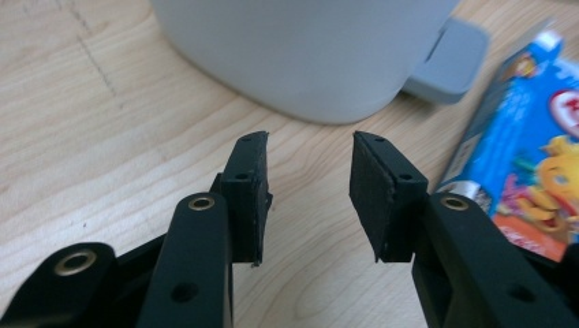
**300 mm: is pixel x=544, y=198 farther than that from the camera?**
no

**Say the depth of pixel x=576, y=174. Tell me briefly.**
150 mm, roughly.

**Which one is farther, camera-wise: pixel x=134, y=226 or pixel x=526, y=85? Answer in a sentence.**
The farther one is pixel x=526, y=85.

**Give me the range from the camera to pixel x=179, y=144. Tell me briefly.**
Roughly 166 mm from the viewpoint.

